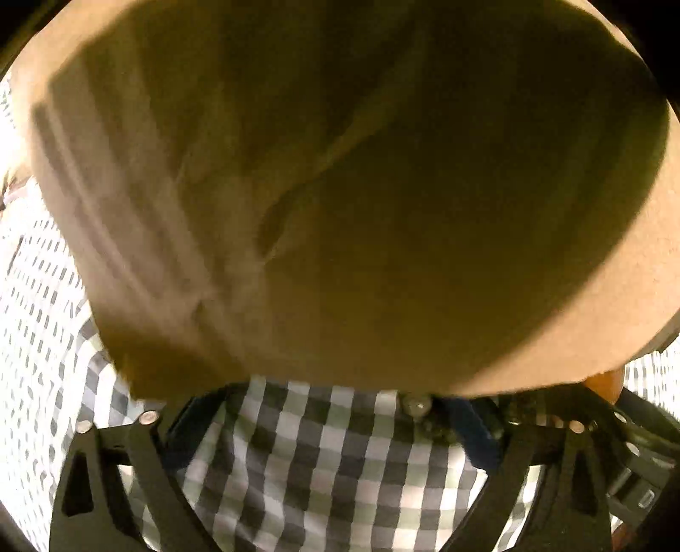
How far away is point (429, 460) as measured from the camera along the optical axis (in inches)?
3.39

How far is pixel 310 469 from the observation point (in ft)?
0.28

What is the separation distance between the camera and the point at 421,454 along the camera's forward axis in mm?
87

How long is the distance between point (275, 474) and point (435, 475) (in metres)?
0.07

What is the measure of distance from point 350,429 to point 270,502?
4.7 cm

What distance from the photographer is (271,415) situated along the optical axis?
0.09 meters

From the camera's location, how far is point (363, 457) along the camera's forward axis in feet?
0.29

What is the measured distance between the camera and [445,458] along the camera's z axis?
0.283 feet

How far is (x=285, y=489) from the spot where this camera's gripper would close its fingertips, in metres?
0.07

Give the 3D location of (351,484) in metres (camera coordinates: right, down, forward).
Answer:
(0.009, 0.077, 0.082)

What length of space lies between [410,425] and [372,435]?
0.02 m

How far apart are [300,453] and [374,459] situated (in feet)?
0.10

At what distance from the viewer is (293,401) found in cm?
9.7

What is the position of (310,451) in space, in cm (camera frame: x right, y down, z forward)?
(-0.7, 6.3, 8.8)

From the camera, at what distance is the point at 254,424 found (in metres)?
0.09

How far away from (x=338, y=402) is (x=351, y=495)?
0.04 meters

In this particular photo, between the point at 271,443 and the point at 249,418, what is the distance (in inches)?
0.53

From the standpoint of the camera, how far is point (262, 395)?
98 millimetres

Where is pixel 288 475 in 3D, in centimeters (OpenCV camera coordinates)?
(-1.6, 7.2, 8.3)
